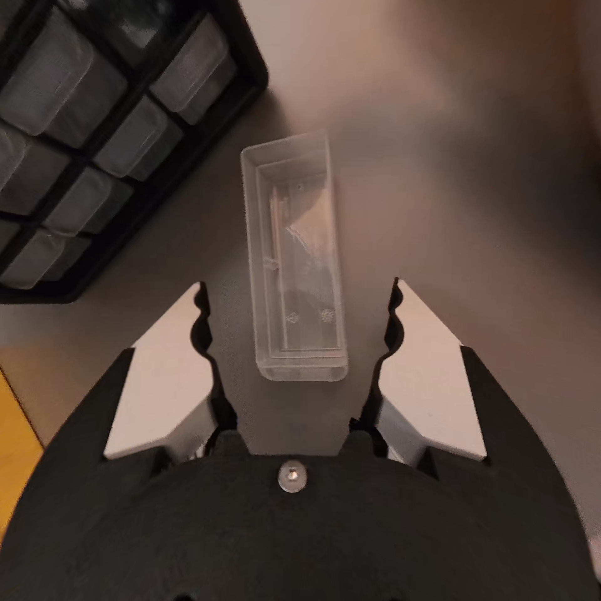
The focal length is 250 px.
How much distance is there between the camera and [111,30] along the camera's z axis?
13.0 cm

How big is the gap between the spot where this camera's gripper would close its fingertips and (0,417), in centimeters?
33.2

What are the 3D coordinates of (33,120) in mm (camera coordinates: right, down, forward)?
(-135, -91, 127)

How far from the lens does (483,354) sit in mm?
160

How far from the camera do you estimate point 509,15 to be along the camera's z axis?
0.159 m

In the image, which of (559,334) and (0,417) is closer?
(559,334)

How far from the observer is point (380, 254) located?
0.581 feet

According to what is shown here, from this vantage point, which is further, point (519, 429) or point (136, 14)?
point (136, 14)

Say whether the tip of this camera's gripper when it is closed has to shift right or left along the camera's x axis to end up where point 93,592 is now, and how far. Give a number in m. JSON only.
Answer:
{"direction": "left", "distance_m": 0.030}

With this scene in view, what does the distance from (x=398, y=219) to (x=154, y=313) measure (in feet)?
0.706

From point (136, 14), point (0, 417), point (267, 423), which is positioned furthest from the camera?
point (0, 417)

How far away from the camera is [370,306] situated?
0.586 feet

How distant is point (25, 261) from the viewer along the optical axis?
184 millimetres

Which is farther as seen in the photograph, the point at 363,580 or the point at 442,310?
the point at 442,310

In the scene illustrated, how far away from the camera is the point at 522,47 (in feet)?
0.514

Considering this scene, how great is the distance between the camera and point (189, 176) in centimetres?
21.6

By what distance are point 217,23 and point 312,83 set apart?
0.237 feet

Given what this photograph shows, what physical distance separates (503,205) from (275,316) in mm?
168

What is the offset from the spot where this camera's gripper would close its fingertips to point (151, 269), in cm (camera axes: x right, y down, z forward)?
(-13.2, -1.4, 7.3)

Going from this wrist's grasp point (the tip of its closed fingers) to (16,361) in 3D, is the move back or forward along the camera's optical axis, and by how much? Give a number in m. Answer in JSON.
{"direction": "forward", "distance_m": 0.115}

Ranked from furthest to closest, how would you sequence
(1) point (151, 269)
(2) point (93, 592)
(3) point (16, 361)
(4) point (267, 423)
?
(3) point (16, 361) > (1) point (151, 269) > (4) point (267, 423) > (2) point (93, 592)

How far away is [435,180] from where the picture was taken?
16.9cm

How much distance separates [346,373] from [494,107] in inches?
7.82

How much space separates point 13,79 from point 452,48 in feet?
0.813

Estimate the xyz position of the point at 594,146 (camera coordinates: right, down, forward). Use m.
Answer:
(0.172, -0.090, 0.147)

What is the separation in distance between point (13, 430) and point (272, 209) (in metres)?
0.329

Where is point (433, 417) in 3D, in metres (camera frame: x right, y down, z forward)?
(0.034, 0.030, 0.064)
